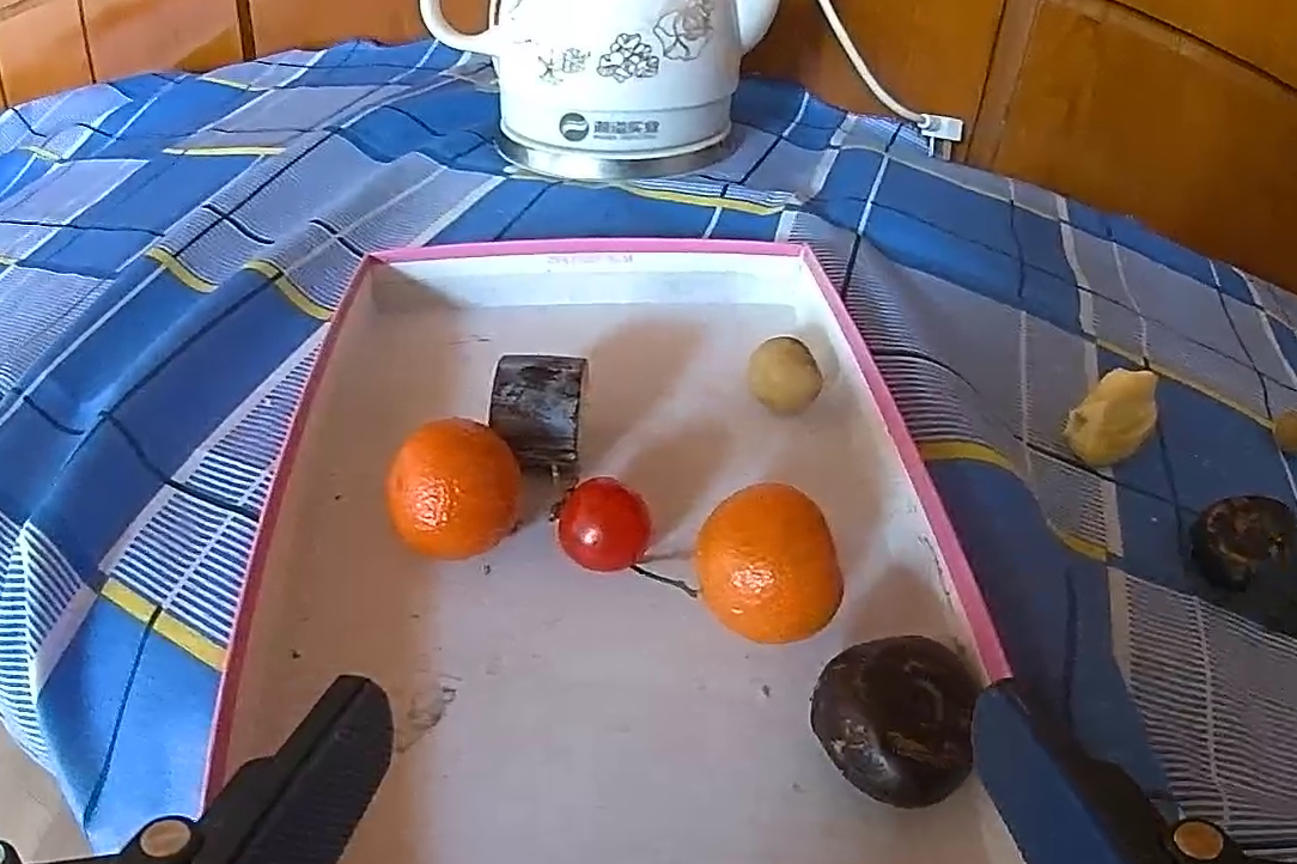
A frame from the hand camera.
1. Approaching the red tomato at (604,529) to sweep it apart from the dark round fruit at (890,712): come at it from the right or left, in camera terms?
right
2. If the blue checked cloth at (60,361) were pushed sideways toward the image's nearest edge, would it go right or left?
left
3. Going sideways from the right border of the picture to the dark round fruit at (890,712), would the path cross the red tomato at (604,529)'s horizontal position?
no
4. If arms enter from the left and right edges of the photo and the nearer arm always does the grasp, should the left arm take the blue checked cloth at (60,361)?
yes
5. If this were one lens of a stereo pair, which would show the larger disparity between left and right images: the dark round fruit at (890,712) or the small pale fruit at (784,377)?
the dark round fruit
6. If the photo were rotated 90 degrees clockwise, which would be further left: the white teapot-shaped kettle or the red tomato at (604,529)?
the red tomato
